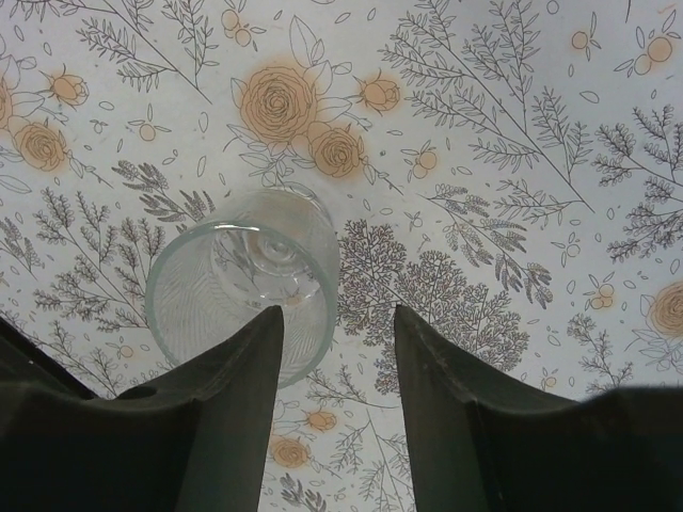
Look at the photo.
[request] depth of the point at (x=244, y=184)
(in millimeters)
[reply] About 245 millimeters from the camera.
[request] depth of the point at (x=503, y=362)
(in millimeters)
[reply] About 281 millimeters from the camera.
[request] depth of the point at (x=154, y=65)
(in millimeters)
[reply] About 225 millimeters from the camera.
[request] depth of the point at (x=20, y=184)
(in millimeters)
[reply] About 249 millimeters from the camera.
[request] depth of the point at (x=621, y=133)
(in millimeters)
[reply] About 231 millimeters from the camera.
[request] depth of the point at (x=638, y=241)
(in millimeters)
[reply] About 251 millimeters from the camera.
